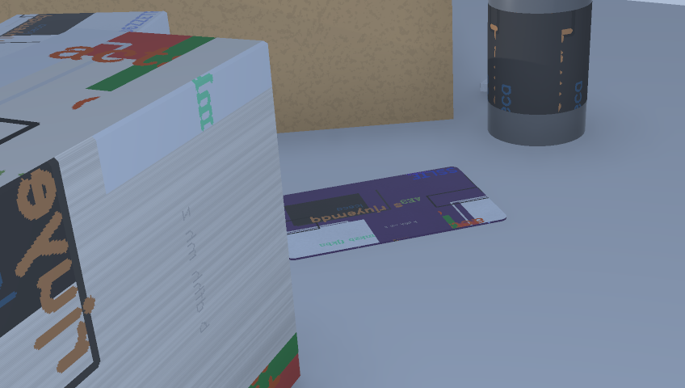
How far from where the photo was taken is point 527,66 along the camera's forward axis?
39.4 cm

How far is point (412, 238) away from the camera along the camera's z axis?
33.7 centimetres

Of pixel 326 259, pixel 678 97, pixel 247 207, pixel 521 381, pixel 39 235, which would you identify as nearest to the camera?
pixel 39 235

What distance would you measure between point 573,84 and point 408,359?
7.15 inches

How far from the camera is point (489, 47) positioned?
0.408 meters

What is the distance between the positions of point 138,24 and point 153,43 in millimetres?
122

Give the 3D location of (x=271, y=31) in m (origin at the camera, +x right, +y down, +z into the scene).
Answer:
(-0.033, -0.075, 0.422)

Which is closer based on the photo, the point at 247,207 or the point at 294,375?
the point at 247,207

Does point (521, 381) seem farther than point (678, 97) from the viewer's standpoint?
No

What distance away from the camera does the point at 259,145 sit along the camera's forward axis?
0.739ft

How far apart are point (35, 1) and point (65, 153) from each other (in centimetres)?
27.4

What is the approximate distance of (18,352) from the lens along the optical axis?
0.158 meters

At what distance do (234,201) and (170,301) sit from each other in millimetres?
31

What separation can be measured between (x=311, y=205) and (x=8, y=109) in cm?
18.9

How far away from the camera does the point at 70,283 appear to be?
0.168 m

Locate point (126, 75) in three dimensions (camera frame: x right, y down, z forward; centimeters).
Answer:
(-4.8, -2.6, 20.3)

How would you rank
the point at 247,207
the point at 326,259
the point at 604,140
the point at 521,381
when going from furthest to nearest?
1. the point at 604,140
2. the point at 326,259
3. the point at 521,381
4. the point at 247,207

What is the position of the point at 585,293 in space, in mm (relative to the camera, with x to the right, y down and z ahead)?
(78, 32, 296)

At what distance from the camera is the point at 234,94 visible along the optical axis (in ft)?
0.694

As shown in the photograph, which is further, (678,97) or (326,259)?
(678,97)

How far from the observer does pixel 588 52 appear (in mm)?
403

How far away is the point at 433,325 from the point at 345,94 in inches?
7.03

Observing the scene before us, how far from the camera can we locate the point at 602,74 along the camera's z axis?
0.492 metres
